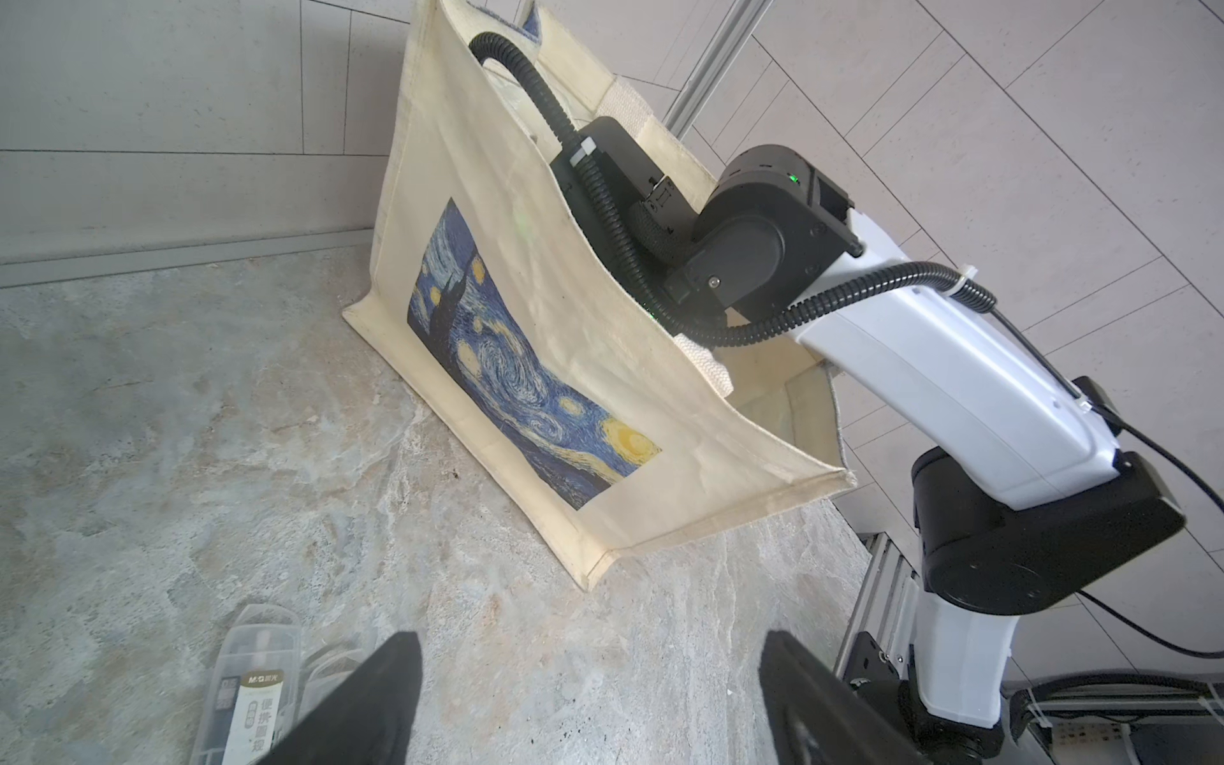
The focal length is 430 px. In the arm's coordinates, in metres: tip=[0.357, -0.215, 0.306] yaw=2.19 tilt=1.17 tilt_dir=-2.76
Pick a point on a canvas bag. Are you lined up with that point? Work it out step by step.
Canvas bag: at (563, 386)
Going straight down, the gripper lands at: (394, 713)
Offset right in the picture ≈ 0.037 m
Offset up in the picture ≈ 0.161 m
Picture right, in the arm's axes = (cos(yaw), sin(yaw)) = (cos(2.19), sin(2.19)) = (-0.580, 0.814)
Picture up, in the arm's axes = (-sin(yaw), cos(yaw)) = (-0.814, -0.580)
Move = offset right × picture right + offset up × picture up = 0.037 × (-0.580, 0.814) + 0.161 × (-0.814, -0.580) = (-0.153, -0.063) m
New position = tip + move = (0.357, -0.215) + (-0.153, -0.063) = (0.204, -0.278) m
Distance to move = √((-0.153)² + (-0.063)²) = 0.165 m
Lined up (within 0.02 m)? 0.165 ≥ 0.02, so no
